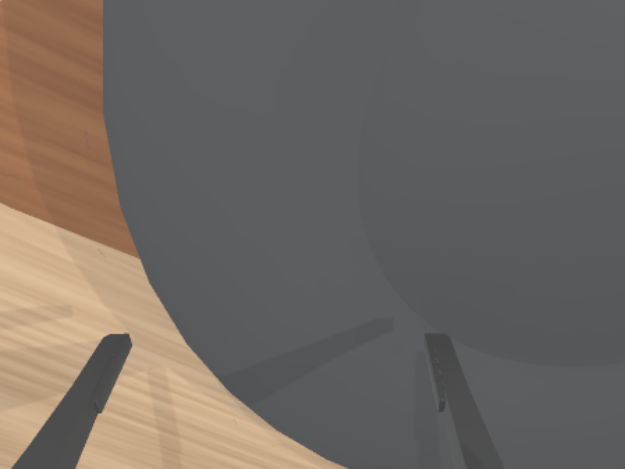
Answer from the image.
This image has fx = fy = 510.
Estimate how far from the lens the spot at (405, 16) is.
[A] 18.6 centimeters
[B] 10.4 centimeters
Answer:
[B] 10.4 centimeters
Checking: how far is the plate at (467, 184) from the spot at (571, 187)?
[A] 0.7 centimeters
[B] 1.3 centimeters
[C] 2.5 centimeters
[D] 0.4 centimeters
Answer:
[C] 2.5 centimeters
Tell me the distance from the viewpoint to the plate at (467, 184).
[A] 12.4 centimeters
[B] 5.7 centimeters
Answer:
[A] 12.4 centimeters
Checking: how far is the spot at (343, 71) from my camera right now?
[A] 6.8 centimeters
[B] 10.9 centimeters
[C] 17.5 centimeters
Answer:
[B] 10.9 centimeters
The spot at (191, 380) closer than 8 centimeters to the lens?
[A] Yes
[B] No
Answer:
[B] No
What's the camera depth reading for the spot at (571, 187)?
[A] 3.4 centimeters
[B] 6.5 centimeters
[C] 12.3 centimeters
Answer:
[C] 12.3 centimeters
